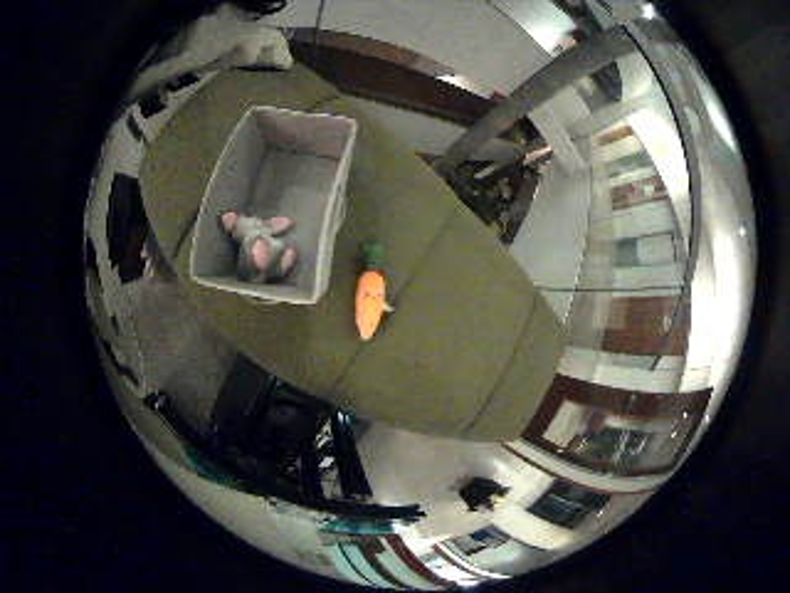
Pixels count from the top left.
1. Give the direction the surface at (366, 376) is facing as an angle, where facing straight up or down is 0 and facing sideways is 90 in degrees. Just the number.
0
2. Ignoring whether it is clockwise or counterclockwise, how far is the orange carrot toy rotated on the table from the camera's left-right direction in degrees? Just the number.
90
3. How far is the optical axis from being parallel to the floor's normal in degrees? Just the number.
19
